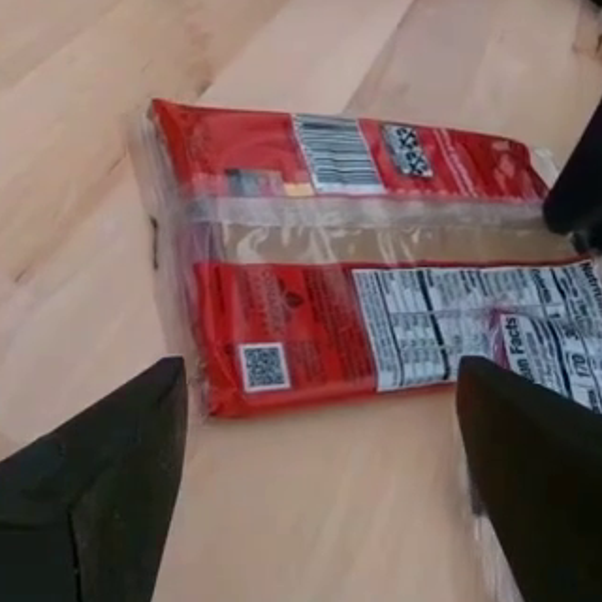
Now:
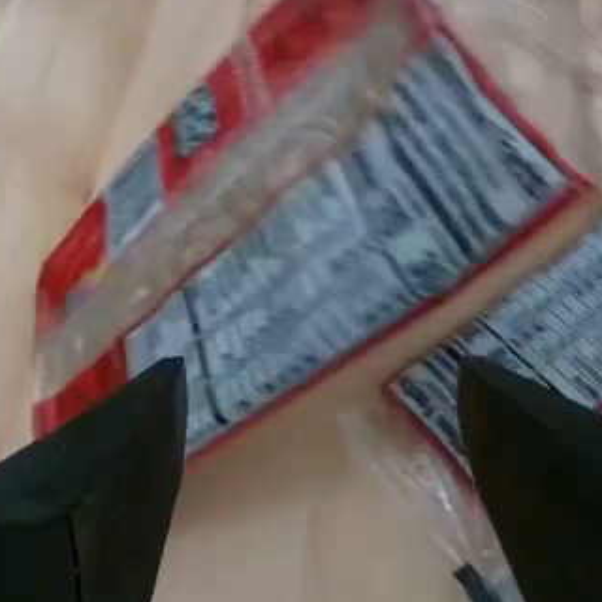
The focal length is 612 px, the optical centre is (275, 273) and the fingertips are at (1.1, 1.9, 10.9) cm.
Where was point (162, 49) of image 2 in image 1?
[296, 28]
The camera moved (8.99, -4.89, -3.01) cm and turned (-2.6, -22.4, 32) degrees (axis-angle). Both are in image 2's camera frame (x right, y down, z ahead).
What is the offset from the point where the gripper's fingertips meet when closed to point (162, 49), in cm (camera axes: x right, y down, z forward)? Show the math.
Same point in image 1: (296, 28)
Lens distortion: small
With the camera's turn undone = (296, 28) rotated by (2.6, 22.4, -32) degrees = (383, -56)
Shift in x = 383 - 162 = 221 px
Pixels from centre = 383 - 275 = 108 px
Depth = (focal length * move right - pixels from centre * move ahead) / shift = (612 * 8.99 - 108 * (-3.01)) / 221 = (5501.88 - (-325.08)) / 221 = 5826.96 / 221 = 26.4 cm
Right of the camera = (x - centre x) * depth / focal length = (162 - 275) * 26.4 / 612 = -4.9 cm
Down from the camera = (y - centre y) * depth / focal length = (49 - 273) * 26.4 / 612 = -9.7 cm
Offset = (right, down, depth) - fingertips = (-4.9, -9.7, 26.4) - (1.1, 1.9, 10.9) = (-6.0, -11.6, 15.5) cm
Between the fingers? no
